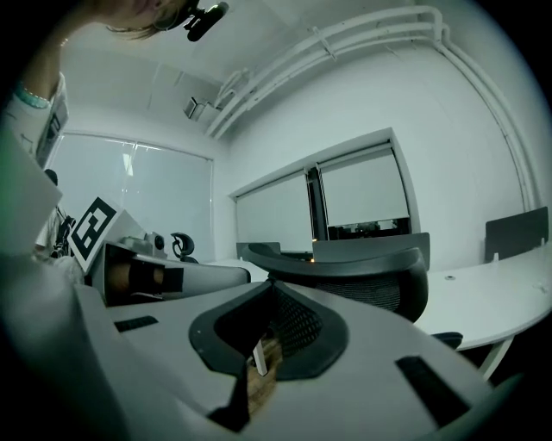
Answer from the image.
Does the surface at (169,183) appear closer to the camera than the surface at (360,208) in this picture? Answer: No.
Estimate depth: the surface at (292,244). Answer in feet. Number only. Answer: 4.4
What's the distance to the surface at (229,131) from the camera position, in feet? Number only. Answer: 6.8
